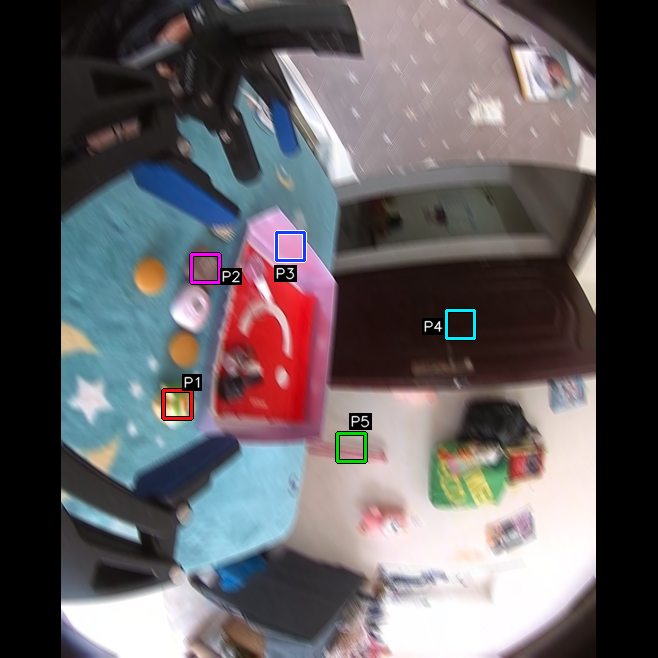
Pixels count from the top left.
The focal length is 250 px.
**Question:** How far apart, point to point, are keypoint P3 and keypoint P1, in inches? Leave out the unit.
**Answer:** 12.2

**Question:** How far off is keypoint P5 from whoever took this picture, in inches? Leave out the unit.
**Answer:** 49.7

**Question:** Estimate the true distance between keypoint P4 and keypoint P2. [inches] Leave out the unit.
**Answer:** 43.2

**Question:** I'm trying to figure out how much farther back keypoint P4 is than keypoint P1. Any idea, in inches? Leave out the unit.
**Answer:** 31.3

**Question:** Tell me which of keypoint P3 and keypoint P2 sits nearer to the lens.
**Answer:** keypoint P2

